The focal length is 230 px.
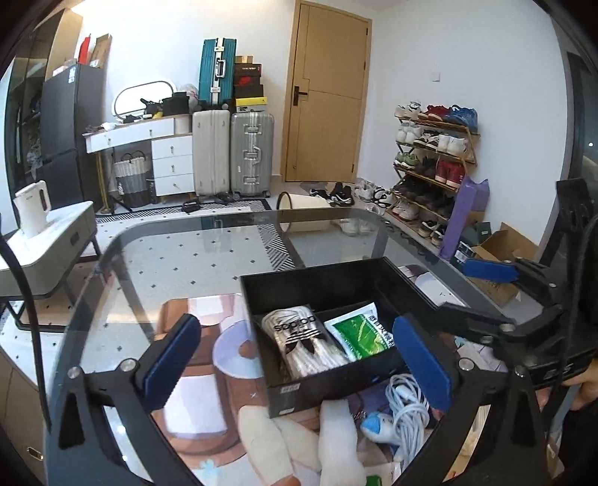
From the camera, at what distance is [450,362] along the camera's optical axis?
6.2 cm

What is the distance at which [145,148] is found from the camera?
1503 millimetres

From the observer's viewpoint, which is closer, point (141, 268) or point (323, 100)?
point (141, 268)

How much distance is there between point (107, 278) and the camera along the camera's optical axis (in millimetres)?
290

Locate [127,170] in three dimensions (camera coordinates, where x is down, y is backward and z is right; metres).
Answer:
(-0.650, -1.450, -1.421)

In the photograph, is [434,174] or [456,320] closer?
[456,320]

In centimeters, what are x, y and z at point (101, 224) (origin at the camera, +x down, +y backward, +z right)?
(-19.3, -133.9, -157.5)

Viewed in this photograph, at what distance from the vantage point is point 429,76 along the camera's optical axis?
51.25 inches

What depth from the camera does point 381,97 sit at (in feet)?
6.33

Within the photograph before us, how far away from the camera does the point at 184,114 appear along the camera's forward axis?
1406 millimetres

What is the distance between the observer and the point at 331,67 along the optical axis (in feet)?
6.09

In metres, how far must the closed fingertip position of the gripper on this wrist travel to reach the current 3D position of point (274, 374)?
0.10

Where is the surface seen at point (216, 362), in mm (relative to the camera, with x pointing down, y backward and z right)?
(117, -205, -84)

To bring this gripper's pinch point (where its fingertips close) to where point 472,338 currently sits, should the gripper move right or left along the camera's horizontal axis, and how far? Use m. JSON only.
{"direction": "right", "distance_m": 0.099}

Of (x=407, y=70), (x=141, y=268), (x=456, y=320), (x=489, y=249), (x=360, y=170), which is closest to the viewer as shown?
(x=456, y=320)

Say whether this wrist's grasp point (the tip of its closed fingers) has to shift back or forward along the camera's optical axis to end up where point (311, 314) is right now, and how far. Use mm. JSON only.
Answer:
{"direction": "forward", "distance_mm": 112}

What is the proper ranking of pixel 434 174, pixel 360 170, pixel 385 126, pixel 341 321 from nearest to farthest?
pixel 341 321 < pixel 434 174 < pixel 385 126 < pixel 360 170

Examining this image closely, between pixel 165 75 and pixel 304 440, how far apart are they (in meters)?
2.45

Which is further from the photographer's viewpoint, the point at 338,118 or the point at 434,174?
the point at 338,118

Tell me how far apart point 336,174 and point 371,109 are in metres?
0.89

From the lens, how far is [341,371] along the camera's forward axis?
0.463 ft

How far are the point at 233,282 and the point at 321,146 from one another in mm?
2353

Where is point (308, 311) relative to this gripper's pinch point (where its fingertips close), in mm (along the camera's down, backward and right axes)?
(34, -115, 12)

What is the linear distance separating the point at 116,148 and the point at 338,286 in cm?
243.2

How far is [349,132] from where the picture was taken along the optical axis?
233.4 centimetres

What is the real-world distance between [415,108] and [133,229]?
6.124ft

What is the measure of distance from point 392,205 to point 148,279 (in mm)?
1977
